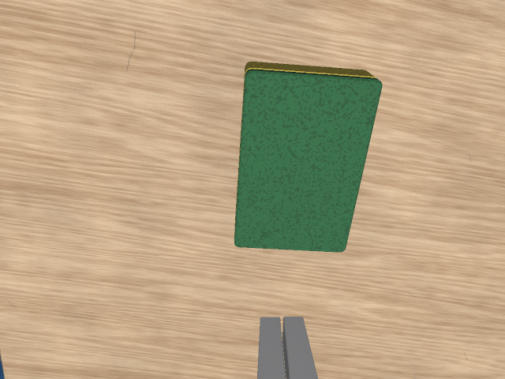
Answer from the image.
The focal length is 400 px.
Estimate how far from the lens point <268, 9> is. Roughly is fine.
Around 21 centimetres.
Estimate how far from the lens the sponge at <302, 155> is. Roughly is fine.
Around 22 centimetres.
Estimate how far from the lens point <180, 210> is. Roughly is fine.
Around 27 centimetres.
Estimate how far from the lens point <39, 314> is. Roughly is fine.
Around 31 centimetres.
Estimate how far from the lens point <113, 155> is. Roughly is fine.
Around 25 centimetres.
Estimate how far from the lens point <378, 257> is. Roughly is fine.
Around 29 centimetres.
